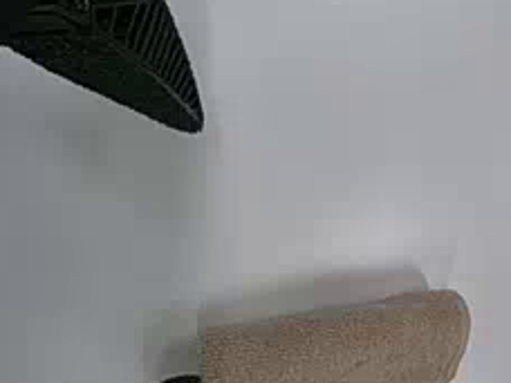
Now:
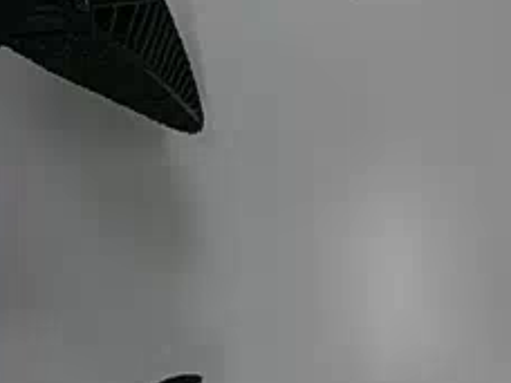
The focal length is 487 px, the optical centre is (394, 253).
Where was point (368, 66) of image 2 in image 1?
[298, 167]
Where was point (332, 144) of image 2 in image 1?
[265, 237]
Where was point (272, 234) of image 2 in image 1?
[206, 320]
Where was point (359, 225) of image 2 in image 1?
[294, 305]
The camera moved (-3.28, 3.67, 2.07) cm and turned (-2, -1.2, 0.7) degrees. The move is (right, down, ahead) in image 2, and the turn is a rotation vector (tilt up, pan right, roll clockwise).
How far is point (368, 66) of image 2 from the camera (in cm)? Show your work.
Same point in image 1: (298, 167)
Lens distortion: small
Without the rotation = (298, 167) rotated by (2, 1.2, -0.7) degrees = (307, 151)
Disparity in y = 151 - 66 = 85 px
Pixels from centre = 151 - 253 = -102 px
Depth = (focal length * move down - pixels from centre * move ahead) / disparity = (487 * 3.67 - (-102) * 2.07) / 85 = (1787.29 - (-211.14)) / 85 = 1998.43 / 85 = 23.5 cm
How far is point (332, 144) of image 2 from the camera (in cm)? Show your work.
Same point in image 1: (265, 237)
Lens distortion: small
Without the rotation = (265, 237) rotated by (2, 1.2, -0.7) degrees = (275, 222)
Disparity in y = 222 - 144 = 78 px
Pixels from centre = 222 - 253 = -31 px
Depth = (focal length * move down - pixels from centre * move ahead) / disparity = (487 * 3.67 - (-31) * 2.07) / 78 = (1787.29 - (-64.17)) / 78 = 1851.46 / 78 = 23.7 cm
